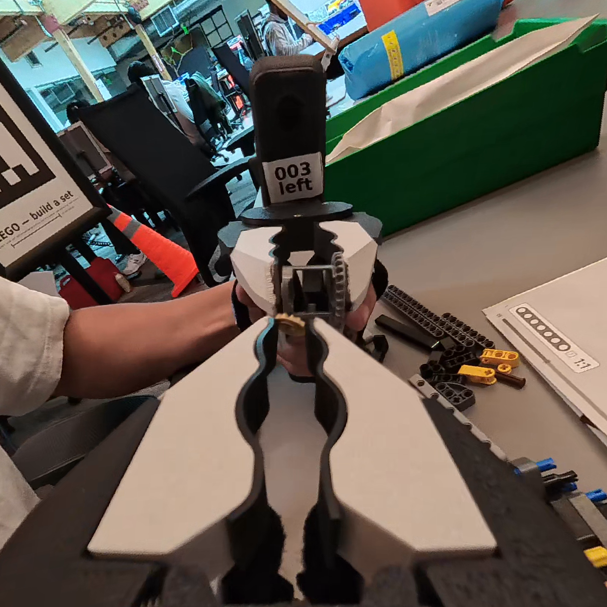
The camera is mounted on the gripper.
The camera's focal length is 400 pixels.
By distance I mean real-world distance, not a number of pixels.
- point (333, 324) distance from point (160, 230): 391.5 cm
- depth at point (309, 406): 30.8 cm
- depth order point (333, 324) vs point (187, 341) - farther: Point (187, 341)
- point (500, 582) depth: 5.4 cm
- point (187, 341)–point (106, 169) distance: 295.7 cm
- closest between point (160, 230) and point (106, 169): Point (106, 169)
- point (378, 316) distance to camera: 36.8 cm
